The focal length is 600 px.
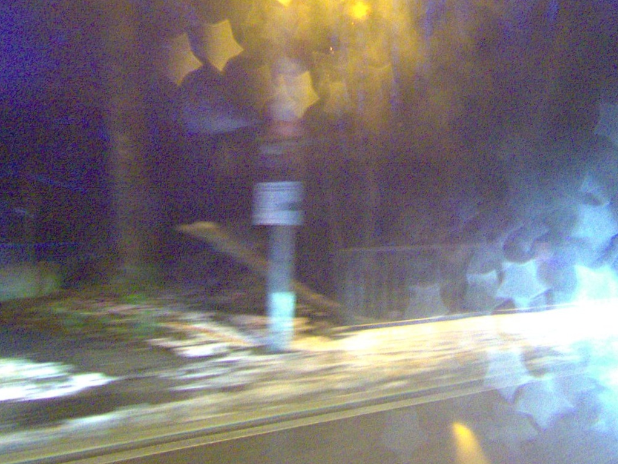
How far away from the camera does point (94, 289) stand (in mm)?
9432

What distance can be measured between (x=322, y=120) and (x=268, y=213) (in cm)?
868

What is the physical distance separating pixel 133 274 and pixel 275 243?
4383 mm

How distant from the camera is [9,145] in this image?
4711 centimetres

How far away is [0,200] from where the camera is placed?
113 ft

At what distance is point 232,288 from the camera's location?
405 inches

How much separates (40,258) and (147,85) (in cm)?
318

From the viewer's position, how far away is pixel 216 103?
23.2 metres

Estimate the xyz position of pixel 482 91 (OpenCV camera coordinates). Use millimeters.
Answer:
(6156, -4789, 20280)

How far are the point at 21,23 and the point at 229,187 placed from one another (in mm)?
12521

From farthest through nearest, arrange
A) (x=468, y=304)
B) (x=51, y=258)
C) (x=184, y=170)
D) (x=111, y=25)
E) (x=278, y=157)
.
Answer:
1. (x=184, y=170)
2. (x=468, y=304)
3. (x=51, y=258)
4. (x=111, y=25)
5. (x=278, y=157)

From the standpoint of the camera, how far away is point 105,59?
9333 millimetres

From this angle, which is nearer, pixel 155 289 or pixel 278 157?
pixel 278 157

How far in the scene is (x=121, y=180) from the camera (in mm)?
9652

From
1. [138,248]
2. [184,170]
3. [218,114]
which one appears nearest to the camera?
[138,248]

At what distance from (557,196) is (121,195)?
26316mm

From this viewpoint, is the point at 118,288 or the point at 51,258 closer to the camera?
the point at 118,288

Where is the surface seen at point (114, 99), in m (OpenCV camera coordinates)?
(-2.82, -1.91, 9.41)

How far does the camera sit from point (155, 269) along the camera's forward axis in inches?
400

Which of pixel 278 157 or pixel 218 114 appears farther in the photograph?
pixel 218 114

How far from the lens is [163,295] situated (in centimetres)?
943

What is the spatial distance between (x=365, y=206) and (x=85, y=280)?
669cm

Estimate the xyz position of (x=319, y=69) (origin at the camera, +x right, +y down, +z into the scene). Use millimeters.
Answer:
(279, -3740, 14254)
